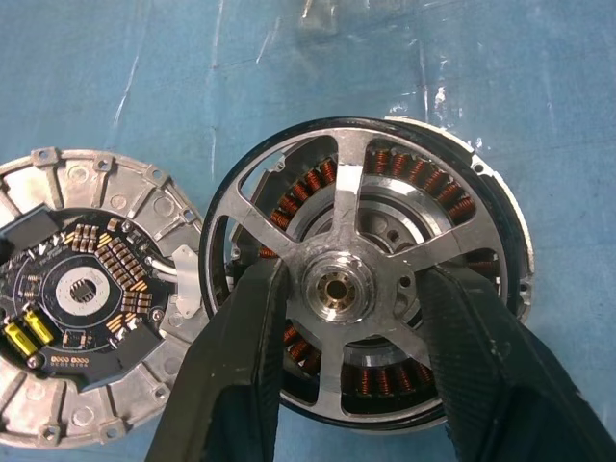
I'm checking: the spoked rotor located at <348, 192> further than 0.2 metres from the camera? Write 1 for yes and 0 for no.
0

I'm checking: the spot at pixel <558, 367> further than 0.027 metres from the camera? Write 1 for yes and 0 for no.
1

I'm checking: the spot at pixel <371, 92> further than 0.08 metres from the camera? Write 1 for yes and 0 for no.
1

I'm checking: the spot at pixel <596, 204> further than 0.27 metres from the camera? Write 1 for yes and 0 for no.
0

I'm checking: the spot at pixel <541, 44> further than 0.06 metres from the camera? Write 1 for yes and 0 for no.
1

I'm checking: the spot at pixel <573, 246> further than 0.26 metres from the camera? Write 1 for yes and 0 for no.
0

